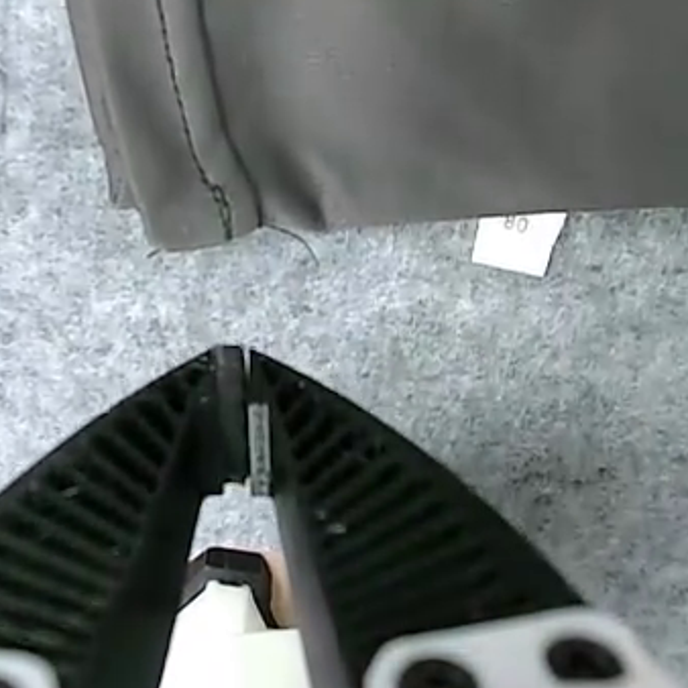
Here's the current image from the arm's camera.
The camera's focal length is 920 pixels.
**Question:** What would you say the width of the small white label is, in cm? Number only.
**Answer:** 1.6

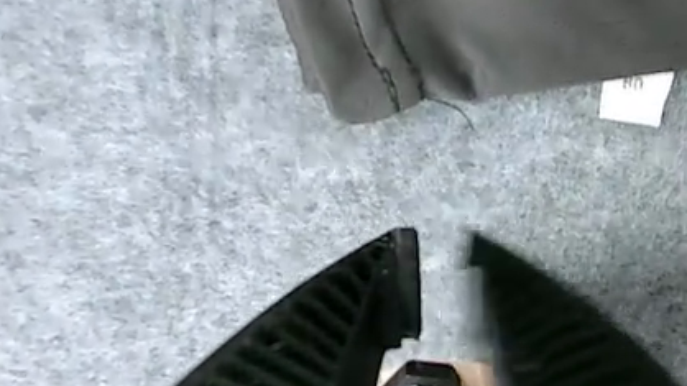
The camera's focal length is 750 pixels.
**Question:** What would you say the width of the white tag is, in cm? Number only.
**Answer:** 1.6

